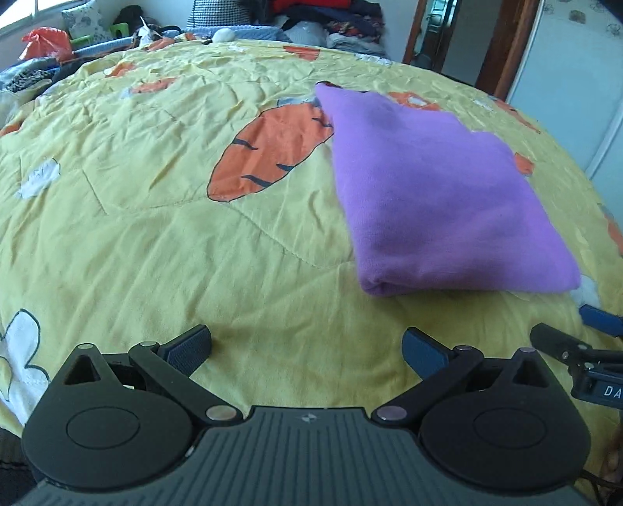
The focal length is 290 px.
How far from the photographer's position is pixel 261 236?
19.0cm

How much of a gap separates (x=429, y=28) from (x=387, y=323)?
456.1cm

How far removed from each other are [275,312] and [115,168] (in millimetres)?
207

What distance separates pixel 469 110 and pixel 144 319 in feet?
1.95

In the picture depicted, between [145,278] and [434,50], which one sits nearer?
[145,278]

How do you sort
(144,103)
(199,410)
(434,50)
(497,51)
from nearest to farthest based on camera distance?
1. (199,410)
2. (144,103)
3. (497,51)
4. (434,50)

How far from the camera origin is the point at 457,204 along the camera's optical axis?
0.696ft

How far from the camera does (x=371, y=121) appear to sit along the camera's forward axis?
0.23 meters

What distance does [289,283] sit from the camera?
0.17 m

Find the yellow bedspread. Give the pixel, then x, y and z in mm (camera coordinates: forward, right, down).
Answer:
(156, 218), at (189, -111, -31)

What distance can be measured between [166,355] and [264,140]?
0.23 m

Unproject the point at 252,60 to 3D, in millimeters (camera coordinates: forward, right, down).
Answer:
(453, -109, -384)

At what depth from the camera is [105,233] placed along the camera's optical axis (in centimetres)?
17.5

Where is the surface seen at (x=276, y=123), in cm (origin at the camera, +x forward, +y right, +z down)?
(29.0, -3.5, -15.0)

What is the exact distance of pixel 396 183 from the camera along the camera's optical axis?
187mm

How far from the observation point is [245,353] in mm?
142

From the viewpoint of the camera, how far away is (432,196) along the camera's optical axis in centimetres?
20.0

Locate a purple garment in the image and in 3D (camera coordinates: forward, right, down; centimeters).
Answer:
[436, 195], at (20.3, 9.7, -5.0)

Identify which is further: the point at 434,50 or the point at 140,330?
the point at 434,50
